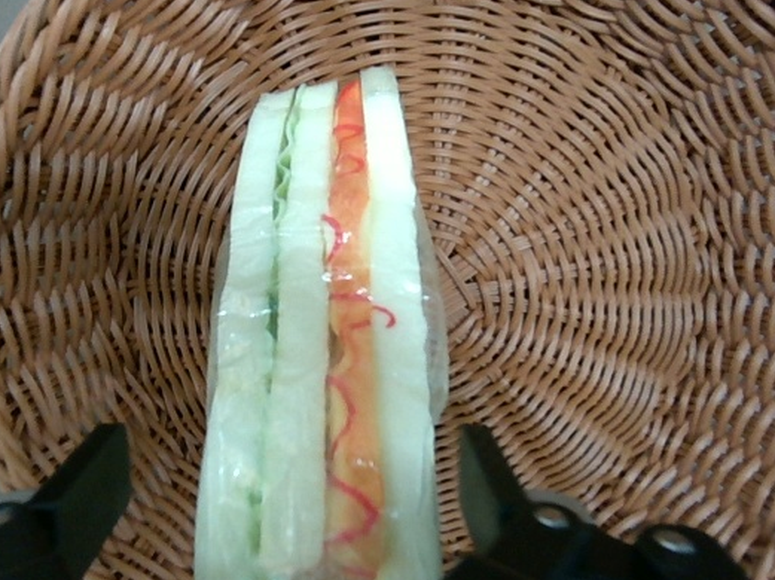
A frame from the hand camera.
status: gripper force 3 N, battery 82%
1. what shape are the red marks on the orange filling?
thin wavy squiggles
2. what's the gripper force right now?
the gripper force is 3 N.
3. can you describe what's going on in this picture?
a wrapped sandwich with pale bread, a green layer and an orange layer with red squiggles is lying in a brown woven basket. two dark gripper fingers reach in from the bottom corners, one on each side of it.
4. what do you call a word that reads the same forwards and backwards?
it's called a palindrome.
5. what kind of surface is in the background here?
brown woven wicker
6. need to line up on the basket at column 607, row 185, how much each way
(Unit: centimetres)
Right by 10.7 centimeters; up by 6.8 centimeters.
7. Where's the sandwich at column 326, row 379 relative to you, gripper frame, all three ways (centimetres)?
Right by 0.9 centimeters; up by 3.0 centimeters; back by 3.3 centimeters.
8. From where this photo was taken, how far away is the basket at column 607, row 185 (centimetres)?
20.4 centimeters.
